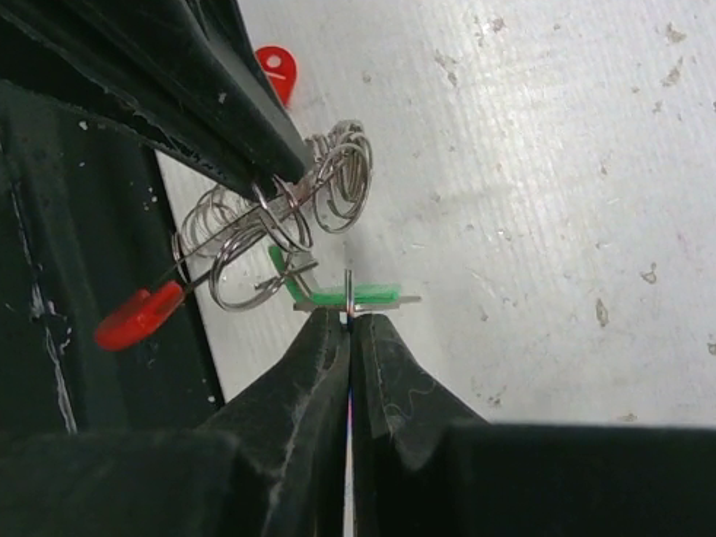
- From where the camera is, is the point at <296, 85> the more distant one compared to the point at <425, 380>?
(1) Yes
(2) No
- (1)
- How far apart are the point at <627, 107> and the point at <183, 310> in real space, point to point?
(1) 67 millimetres
(2) 39 millimetres
(3) 115 millimetres
(4) 198 millimetres
- (4)
- At what distance from the camera does the point at <503, 22> appear?
(1) 250 millimetres
(2) 996 millimetres
(3) 499 millimetres
- (1)
- Guess how far the point at <153, 188> is from the lens.
(1) 87 millimetres
(2) 50 millimetres
(3) 153 millimetres
(4) 268 millimetres
- (4)
- dist the point at <480, 207> to the point at <296, 85>?
(1) 91 millimetres
(2) 45 millimetres
(3) 23 millimetres
- (1)
